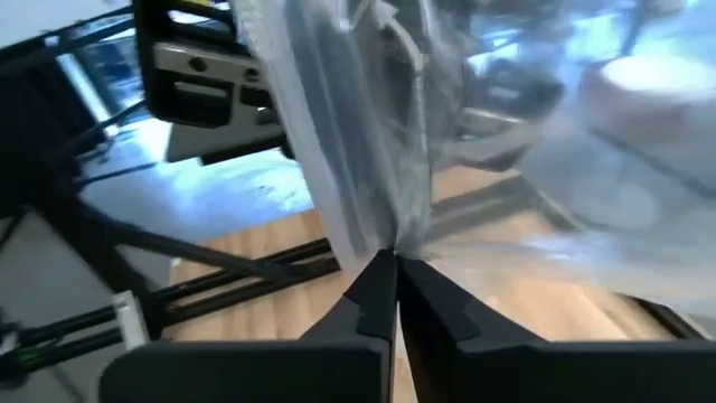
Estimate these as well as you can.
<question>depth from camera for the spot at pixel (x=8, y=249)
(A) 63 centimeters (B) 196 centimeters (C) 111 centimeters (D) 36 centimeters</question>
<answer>B</answer>
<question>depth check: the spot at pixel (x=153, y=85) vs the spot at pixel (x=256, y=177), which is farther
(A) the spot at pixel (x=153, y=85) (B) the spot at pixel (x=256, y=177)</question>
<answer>B</answer>
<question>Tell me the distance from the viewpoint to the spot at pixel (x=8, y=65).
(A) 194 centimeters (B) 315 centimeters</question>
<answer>A</answer>
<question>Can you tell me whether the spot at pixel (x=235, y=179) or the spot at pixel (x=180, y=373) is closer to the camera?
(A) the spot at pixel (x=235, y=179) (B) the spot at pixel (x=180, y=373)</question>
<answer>B</answer>
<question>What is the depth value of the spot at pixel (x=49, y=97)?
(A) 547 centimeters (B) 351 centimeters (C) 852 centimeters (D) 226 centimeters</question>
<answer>D</answer>
